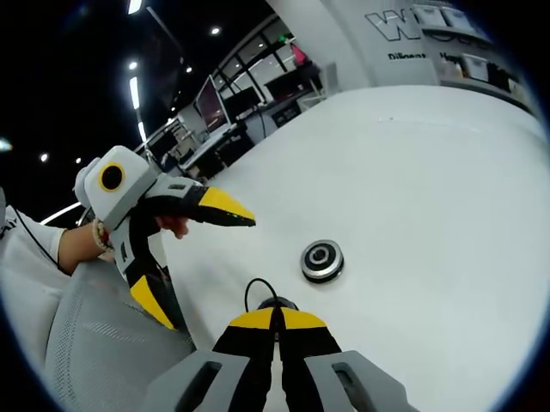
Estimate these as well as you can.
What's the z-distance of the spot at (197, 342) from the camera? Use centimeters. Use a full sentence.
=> The distance from the camera to the spot at (197, 342) is 17.1cm.
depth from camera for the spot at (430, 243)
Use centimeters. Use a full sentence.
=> Looking through the camera, the spot at (430, 243) is about 13.0cm away.
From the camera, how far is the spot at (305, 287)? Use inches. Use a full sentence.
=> The spot at (305, 287) is at a depth of 6.7in.
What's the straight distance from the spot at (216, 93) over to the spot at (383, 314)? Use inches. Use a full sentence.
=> The straight-line distance between the spot at (216, 93) and the spot at (383, 314) is 30.3in.
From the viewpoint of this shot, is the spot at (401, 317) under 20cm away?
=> yes
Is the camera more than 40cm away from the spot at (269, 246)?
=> no
